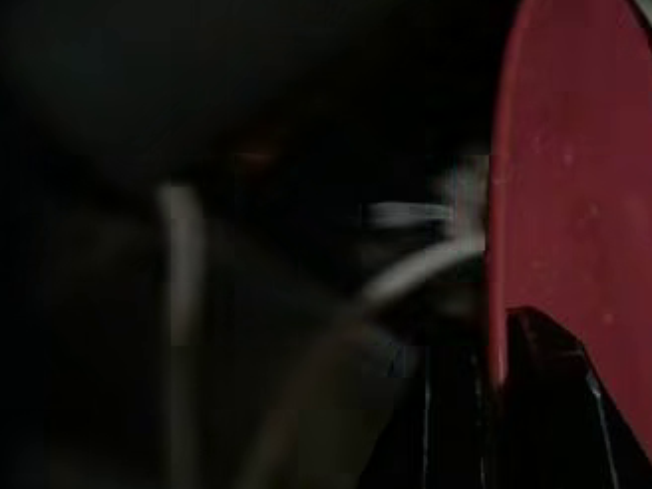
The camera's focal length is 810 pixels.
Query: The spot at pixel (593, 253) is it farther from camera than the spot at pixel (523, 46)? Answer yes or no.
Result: Yes.
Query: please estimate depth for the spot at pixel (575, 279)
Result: 0.183 metres.
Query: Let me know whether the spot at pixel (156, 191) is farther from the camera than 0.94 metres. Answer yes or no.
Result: No.
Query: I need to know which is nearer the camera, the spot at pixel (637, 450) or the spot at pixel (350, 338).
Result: The spot at pixel (637, 450).
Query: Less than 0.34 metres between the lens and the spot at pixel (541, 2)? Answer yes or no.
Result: Yes.
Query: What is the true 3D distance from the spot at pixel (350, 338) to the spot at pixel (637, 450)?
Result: 0.307 metres.
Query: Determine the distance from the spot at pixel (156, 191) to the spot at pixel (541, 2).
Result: 0.293 metres.
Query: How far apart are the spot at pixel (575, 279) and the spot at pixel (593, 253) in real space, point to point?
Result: 0.014 metres.
